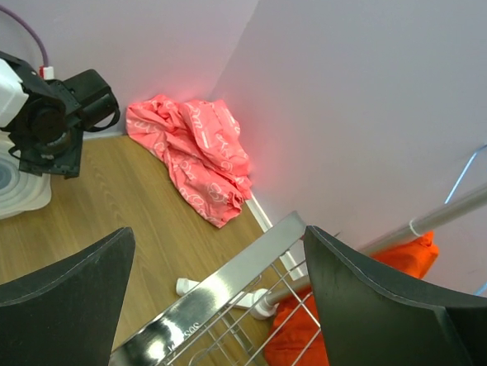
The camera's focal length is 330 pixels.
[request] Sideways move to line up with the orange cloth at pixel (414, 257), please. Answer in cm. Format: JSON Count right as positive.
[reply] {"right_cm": 25}
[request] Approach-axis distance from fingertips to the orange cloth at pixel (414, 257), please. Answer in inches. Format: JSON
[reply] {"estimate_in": 5}
